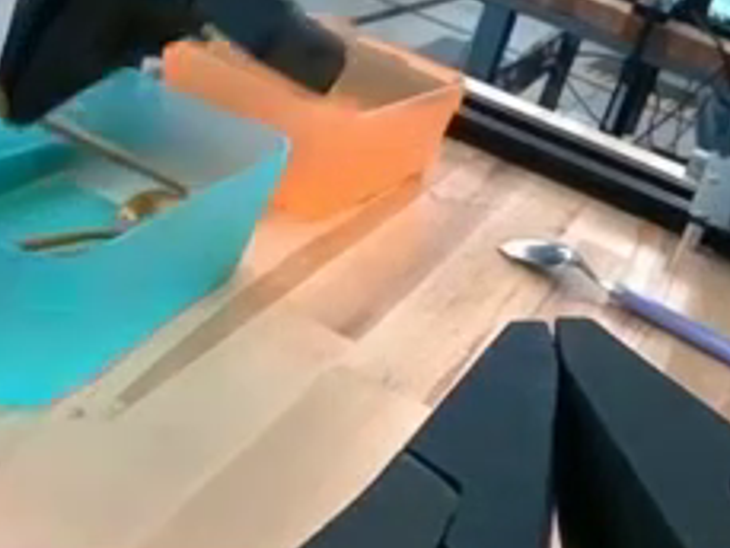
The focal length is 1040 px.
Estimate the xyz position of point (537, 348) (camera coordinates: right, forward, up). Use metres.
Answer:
(0.016, 0.095, -0.007)

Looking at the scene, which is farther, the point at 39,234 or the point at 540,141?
the point at 540,141

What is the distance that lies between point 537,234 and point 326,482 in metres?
0.32

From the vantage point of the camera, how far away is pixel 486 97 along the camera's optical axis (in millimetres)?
841

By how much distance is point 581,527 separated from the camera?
0.283 ft

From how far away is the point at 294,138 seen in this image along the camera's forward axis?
549mm

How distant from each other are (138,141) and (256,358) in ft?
0.50

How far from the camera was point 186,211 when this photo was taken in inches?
15.95

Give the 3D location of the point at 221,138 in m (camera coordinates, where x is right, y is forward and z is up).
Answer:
(-0.071, 0.524, 0.069)

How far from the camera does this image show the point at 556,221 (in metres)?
0.69

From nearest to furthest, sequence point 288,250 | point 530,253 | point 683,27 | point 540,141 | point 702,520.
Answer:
point 702,520
point 288,250
point 530,253
point 540,141
point 683,27

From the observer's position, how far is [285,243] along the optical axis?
1.788 ft

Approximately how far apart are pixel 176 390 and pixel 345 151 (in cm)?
19.7

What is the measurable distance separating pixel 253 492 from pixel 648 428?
304 mm

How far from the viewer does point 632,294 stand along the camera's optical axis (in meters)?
0.60

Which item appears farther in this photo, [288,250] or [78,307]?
[288,250]

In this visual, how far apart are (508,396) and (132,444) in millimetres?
309

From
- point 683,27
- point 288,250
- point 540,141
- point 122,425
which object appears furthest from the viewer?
point 683,27

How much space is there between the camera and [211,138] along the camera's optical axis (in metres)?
0.53

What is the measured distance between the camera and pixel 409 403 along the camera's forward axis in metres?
0.45

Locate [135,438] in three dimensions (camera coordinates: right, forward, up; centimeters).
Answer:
(-8.0, 37.9, -5.7)

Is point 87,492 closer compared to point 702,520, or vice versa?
point 702,520

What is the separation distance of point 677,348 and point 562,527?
1.649 ft
